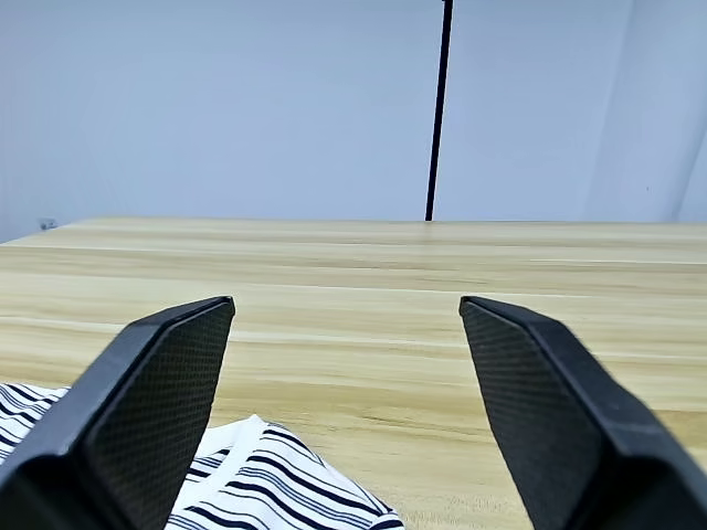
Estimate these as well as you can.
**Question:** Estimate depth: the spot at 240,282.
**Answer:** 0.501 m

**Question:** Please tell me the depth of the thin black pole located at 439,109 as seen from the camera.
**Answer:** 0.897 m

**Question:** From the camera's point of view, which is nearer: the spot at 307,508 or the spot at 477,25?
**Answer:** the spot at 307,508

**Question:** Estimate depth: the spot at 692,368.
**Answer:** 0.294 m

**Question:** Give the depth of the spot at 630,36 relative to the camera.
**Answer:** 0.821 m

